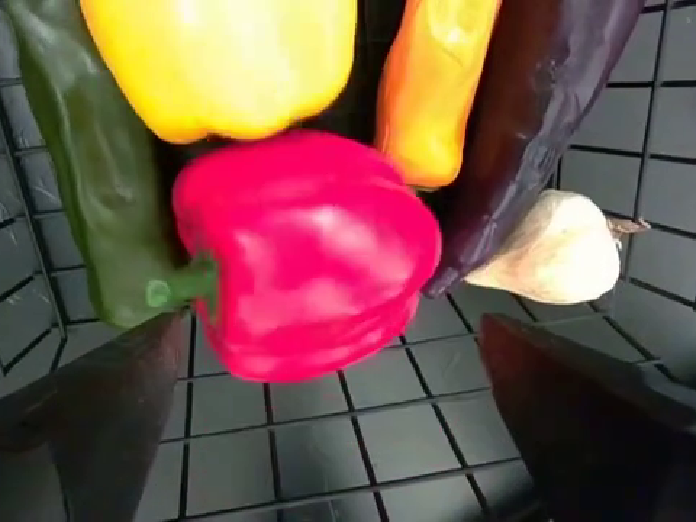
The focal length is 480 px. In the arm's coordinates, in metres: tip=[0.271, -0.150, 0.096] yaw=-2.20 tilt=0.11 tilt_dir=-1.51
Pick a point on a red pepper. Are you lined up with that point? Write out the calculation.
Red pepper: at (300, 255)
Going straight down, the gripper lands at: (327, 301)
Offset right in the image ≈ -0.008 m
Offset up in the image ≈ 0.013 m
Image right, in the arm's axes = (cos(yaw), sin(yaw)) = (cos(-2.20), sin(-2.20)) = (-0.589, -0.808)
Image up, in the arm's axes = (-sin(yaw), cos(yaw)) = (0.808, -0.589)
Move = offset right × image right + offset up × image up = -0.008 × (-0.589, -0.808) + 0.013 × (0.808, -0.589) = (0.015, -0.001) m
Target = tip + move = (0.271, -0.150) + (0.015, -0.001) = (0.286, -0.151) m
Distance to move = √(0.015² + (-0.001)²) = 0.015 m
Lined up (within 0.02 m)? 0.015 < 0.02, so yes
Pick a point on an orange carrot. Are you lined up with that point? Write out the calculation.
Orange carrot: at (438, 87)
Going straight down, the gripper lands at: (327, 301)
Offset right in the image ≈ 0.041 m
Offset up in the image ≈ 0.059 m
Image right, in the arm's axes = (cos(yaw), sin(yaw)) = (cos(-2.20), sin(-2.20)) = (-0.589, -0.808)
Image up, in the arm's axes = (-sin(yaw), cos(yaw)) = (0.808, -0.589)
Move = offset right × image right + offset up × image up = 0.041 × (-0.589, -0.808) + 0.059 × (0.808, -0.589) = (0.024, -0.068) m
Target = tip + move = (0.271, -0.150) + (0.024, -0.068) = (0.295, -0.218) m
Distance to move = √(0.024² + (-0.068)²) = 0.072 m
Lined up (within 0.02 m)? 0.072 ≥ 0.02, so no
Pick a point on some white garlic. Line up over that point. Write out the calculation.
White garlic: at (554, 247)
Going straight down, the gripper lands at: (327, 301)
Offset right in the image ≈ 0.095 m
Offset up in the image ≈ 0.001 m
Image right, in the arm's axes = (cos(yaw), sin(yaw)) = (cos(-2.20), sin(-2.20)) = (-0.589, -0.808)
Image up, in the arm's axes = (-sin(yaw), cos(yaw)) = (0.808, -0.589)
Move = offset right × image right + offset up × image up = 0.095 × (-0.589, -0.808) + 0.001 × (0.808, -0.589) = (-0.055, -0.077) m
Target = tip + move = (0.271, -0.150) + (-0.055, -0.077) = (0.216, -0.227) m
Distance to move = √((-0.055)² + (-0.077)²) = 0.095 m
Lined up before the move (within 0.02 m)? 0.095 ≥ 0.02, so no
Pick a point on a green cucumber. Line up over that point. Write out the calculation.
Green cucumber: at (105, 174)
Going straight down, the gripper lands at: (327, 301)
Offset right in the image ≈ -0.069 m
Offset up in the image ≈ 0.030 m
Image right, in the arm's axes = (cos(yaw), sin(yaw)) = (cos(-2.20), sin(-2.20)) = (-0.589, -0.808)
Image up, in the arm's axes = (-sin(yaw), cos(yaw)) = (0.808, -0.589)
Move = offset right × image right + offset up × image up = -0.069 × (-0.589, -0.808) + 0.030 × (0.808, -0.589) = (0.065, 0.038) m
Target = tip + move = (0.271, -0.150) + (0.065, 0.038) = (0.336, -0.112) m
Distance to move = √(0.065² + 0.038²) = 0.075 m
Lined up before the move (within 0.02 m)? 0.075 ≥ 0.02, so no
